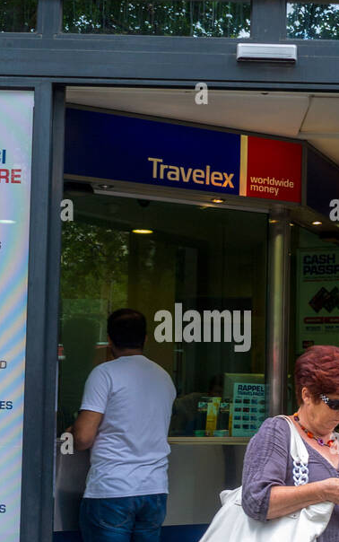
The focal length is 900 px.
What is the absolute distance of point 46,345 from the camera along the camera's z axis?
11.5 feet

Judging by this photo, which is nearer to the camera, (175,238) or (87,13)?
(87,13)

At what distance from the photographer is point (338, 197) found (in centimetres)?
660

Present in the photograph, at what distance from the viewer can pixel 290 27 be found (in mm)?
3716

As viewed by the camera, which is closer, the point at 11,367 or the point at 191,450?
the point at 11,367

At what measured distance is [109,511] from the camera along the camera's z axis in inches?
172

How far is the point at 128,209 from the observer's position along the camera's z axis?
551 cm

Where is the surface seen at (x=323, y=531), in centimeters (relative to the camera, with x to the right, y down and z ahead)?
(49, 83, 281)

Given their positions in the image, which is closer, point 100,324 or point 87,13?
point 87,13

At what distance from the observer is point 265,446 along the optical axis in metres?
2.85

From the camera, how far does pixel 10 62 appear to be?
12.0 ft

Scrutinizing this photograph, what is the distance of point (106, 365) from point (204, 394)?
1.17m

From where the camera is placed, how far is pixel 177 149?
17.5ft

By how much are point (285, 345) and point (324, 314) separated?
1544mm

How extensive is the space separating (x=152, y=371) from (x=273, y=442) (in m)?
1.82

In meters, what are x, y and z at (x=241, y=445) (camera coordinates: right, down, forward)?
(0.43, 1.04, 5.33)

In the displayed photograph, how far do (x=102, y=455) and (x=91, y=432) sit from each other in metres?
0.13

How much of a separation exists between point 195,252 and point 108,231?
0.61m

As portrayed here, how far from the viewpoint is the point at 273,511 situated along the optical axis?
275 cm

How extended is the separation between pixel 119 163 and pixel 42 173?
1.56 meters

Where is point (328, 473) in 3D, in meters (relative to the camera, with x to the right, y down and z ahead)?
(0.52, 0.66, 2.87)
